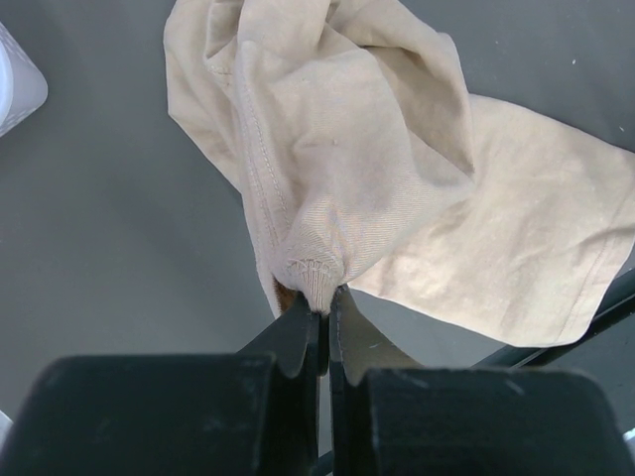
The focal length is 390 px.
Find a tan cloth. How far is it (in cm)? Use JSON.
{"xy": [466, 208], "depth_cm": 32.7}
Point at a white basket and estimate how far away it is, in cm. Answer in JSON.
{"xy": [34, 93], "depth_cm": 26.9}
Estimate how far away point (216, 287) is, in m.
0.34
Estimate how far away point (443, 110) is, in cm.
28.3
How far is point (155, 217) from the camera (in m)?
0.32
